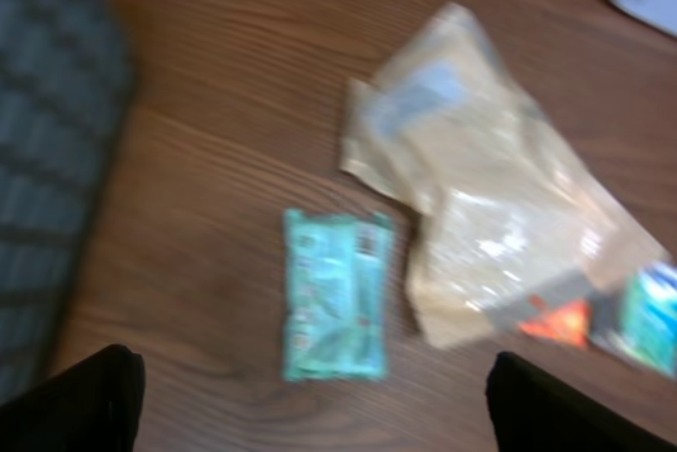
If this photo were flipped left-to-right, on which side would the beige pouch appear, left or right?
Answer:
Left.
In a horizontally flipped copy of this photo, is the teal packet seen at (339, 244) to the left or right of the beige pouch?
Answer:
Right.
